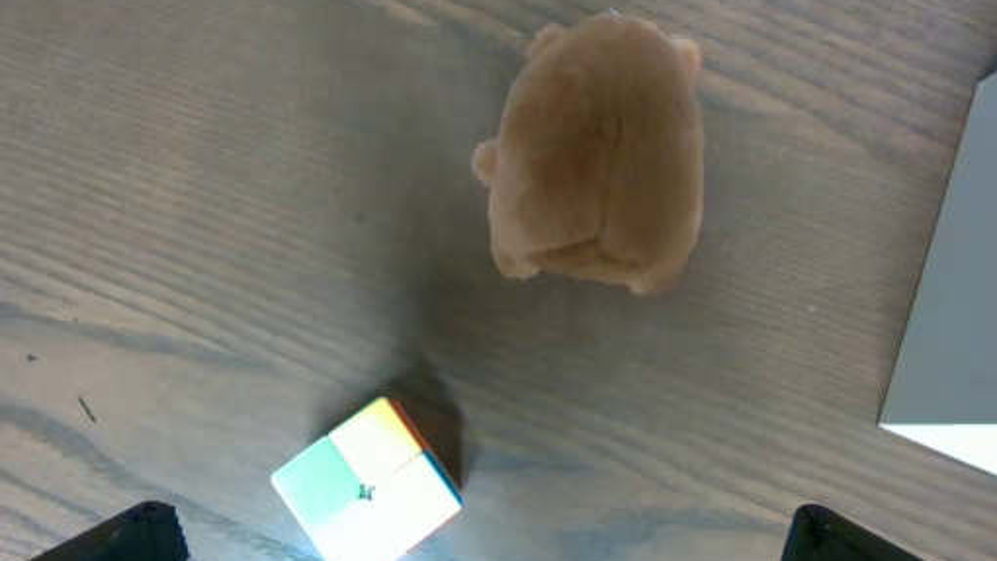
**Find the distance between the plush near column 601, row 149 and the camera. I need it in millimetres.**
I'd say 222 millimetres.

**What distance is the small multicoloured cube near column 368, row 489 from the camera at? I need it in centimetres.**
Maybe 22.2 centimetres.

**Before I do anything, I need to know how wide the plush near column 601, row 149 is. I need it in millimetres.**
Roughly 97 millimetres.

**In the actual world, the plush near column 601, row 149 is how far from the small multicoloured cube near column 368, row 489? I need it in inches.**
It's about 5.7 inches.

